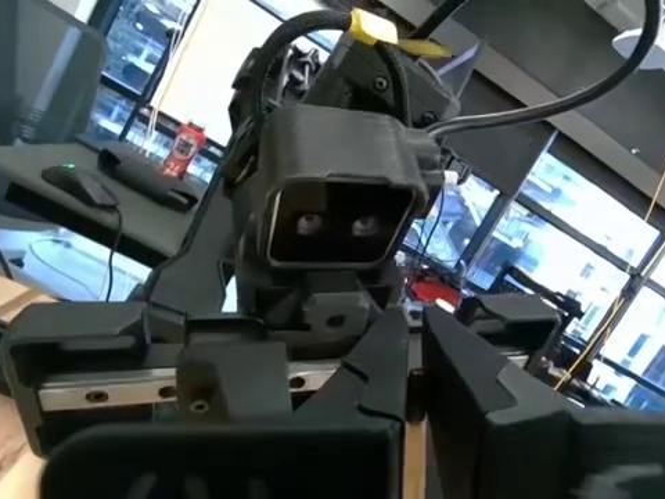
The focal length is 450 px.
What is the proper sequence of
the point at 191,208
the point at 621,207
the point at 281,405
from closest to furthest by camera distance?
1. the point at 281,405
2. the point at 191,208
3. the point at 621,207

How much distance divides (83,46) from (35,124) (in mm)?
385

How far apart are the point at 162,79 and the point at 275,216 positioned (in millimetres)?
3009

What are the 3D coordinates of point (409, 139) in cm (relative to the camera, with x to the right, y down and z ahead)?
(2.6, -3.7, 14.9)

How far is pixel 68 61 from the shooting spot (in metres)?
1.92

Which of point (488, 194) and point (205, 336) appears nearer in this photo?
point (205, 336)

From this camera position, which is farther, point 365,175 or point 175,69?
point 175,69

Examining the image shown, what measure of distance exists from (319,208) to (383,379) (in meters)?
0.08

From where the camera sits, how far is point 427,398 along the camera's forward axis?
0.294 feet

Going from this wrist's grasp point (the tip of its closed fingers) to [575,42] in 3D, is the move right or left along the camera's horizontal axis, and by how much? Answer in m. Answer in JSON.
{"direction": "right", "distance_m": 1.780}

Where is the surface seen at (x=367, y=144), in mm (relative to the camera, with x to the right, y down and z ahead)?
(11, -33, 141)

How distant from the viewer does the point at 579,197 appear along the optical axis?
11.458 feet

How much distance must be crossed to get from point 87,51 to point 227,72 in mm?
943

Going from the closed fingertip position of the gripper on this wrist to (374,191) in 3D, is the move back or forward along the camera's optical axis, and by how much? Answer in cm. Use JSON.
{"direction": "forward", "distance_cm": 2.9}

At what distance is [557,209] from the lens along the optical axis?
3.51 m

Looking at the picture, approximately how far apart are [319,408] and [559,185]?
12.844 ft

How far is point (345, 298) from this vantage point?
154 millimetres

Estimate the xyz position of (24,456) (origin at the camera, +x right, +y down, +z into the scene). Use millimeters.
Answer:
(-247, 167, 382)

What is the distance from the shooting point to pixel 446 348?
0.259 ft

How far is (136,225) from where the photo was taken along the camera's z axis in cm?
80.1

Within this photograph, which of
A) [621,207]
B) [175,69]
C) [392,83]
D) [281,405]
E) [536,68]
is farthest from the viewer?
[621,207]

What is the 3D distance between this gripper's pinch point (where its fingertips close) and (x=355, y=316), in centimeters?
4.9

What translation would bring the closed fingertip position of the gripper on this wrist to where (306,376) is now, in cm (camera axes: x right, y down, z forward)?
(-2.8, 2.4, 4.3)

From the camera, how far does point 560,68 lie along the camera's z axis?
3199mm

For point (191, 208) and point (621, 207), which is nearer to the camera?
point (191, 208)

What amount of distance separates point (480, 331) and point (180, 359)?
10.1 cm

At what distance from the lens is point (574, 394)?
7.615 ft
